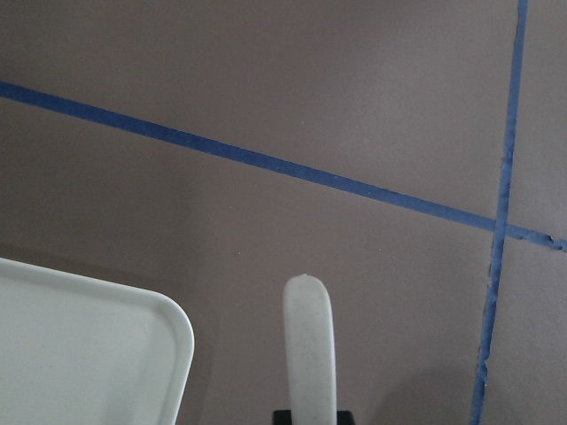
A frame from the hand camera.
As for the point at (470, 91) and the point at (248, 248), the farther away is the point at (470, 91).
